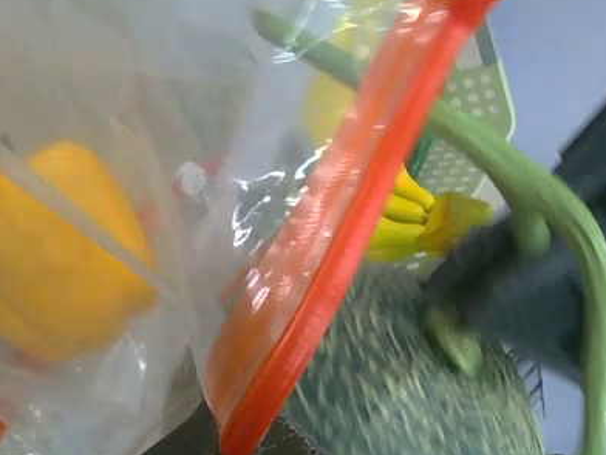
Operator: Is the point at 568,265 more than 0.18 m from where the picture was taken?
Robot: No
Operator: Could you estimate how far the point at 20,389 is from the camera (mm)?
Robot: Maybe 257 mm.
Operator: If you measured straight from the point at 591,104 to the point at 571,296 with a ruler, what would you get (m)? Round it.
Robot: Around 0.65 m.
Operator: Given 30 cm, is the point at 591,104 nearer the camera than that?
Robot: No
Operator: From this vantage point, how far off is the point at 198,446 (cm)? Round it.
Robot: Looks like 9 cm.
